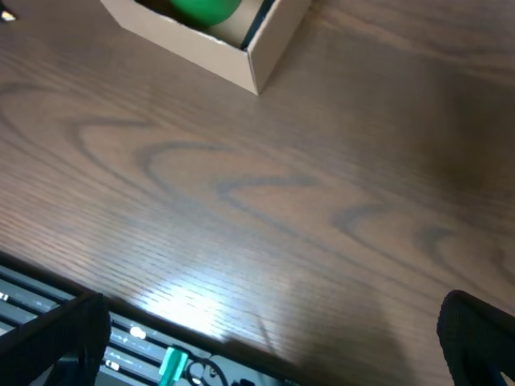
Would the hand remain short of the box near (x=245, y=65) following a 6 inches forward move along its axis? True or false?
True.
Right or left: which way to slide the gripper toward the box?
Left.
